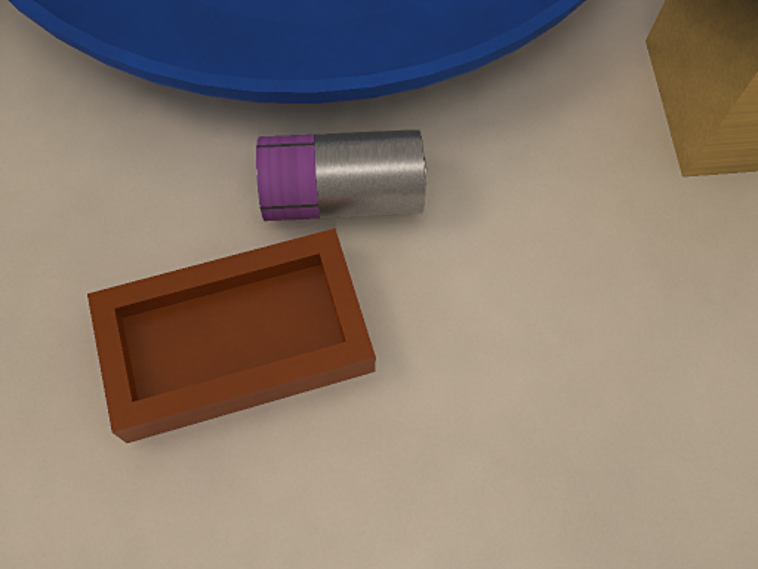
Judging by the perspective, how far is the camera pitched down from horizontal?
about 68°
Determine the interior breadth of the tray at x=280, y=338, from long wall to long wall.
about 2.9 centimeters
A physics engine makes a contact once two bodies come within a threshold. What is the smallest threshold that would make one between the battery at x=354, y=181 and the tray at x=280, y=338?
about 0.6 centimeters
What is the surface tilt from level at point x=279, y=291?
about 0°
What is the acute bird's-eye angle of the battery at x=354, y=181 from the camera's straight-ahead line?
about 85°
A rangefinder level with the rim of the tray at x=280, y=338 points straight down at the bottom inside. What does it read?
about 0.8 centimeters
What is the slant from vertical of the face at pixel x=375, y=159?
about 79°
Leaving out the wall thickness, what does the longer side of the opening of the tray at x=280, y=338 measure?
about 6.1 centimeters
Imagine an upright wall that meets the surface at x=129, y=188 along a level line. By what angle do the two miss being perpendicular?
about 0°
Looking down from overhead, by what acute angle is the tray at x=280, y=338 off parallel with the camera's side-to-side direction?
about 17°
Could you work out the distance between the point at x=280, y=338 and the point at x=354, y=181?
about 5.1 centimeters
